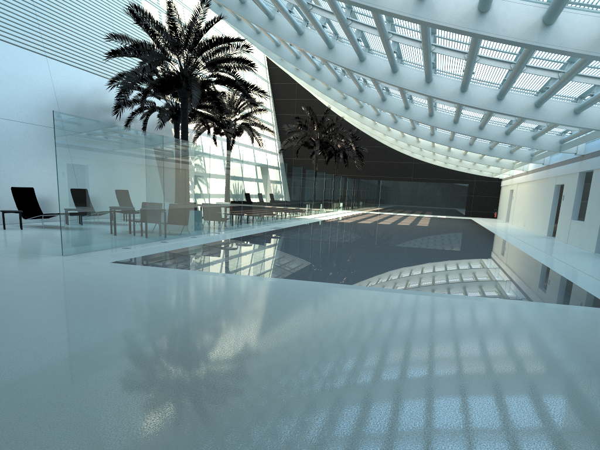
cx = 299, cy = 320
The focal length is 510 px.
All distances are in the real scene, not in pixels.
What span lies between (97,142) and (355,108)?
18.2 meters

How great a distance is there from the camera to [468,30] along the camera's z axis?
7.84 metres

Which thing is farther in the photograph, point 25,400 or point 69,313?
point 69,313

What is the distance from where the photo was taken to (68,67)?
764 inches

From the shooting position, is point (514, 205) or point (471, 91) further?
point (514, 205)

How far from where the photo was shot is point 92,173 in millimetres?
10469

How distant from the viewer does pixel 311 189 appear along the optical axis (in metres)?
28.7

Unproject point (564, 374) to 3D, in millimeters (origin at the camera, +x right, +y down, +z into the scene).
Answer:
(2321, 479, 4482)

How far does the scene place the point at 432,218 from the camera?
37081mm

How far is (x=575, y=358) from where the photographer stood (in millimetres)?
4959

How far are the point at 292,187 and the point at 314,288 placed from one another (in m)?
18.1

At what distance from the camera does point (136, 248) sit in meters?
11.7

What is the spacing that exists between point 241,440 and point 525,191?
31.4 meters

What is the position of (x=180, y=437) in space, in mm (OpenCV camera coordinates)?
(-710, 696, 3029)

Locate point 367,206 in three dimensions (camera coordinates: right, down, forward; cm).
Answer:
(575, -972, 4375)

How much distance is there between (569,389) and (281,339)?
2589 mm

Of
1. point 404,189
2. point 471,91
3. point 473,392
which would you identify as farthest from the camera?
point 404,189

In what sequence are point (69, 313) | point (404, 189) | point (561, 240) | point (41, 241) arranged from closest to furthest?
1. point (69, 313)
2. point (41, 241)
3. point (561, 240)
4. point (404, 189)

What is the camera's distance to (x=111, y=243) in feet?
37.2

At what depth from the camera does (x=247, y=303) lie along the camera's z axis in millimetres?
6622

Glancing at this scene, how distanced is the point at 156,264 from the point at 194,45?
9.81 meters

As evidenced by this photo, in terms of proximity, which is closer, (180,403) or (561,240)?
(180,403)

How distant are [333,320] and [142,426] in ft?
10.5
